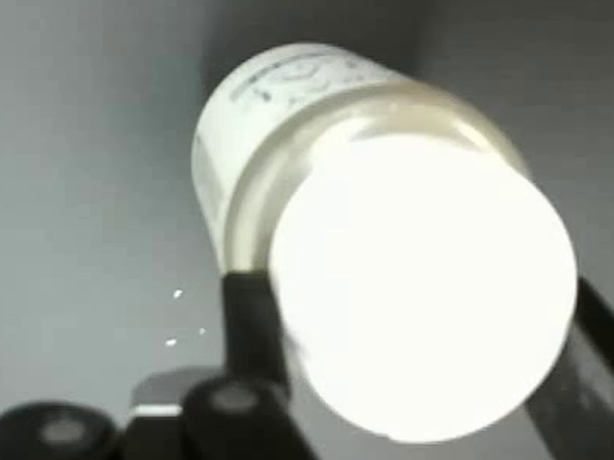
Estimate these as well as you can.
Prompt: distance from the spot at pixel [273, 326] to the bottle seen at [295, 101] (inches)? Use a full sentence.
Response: The real-world distance between the spot at pixel [273, 326] and the bottle seen at [295, 101] is approximately 2.1 inches.

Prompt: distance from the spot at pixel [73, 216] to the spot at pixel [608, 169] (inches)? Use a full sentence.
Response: The spot at pixel [608, 169] lies at a distance from the spot at pixel [73, 216] of about 5.2 inches.

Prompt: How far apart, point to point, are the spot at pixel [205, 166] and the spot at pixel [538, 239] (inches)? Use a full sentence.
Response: The 3D distance between the spot at pixel [205, 166] and the spot at pixel [538, 239] comes to 3.9 inches.

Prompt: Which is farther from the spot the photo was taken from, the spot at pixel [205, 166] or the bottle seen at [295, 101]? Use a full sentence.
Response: In terms of distance to the camera, between the spot at pixel [205, 166] and the bottle seen at [295, 101] the larger belongs to the spot at pixel [205, 166].

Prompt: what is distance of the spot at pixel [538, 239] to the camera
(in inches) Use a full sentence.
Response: Seen from the camera, the spot at pixel [538, 239] lies at a depth of 6.0 inches.

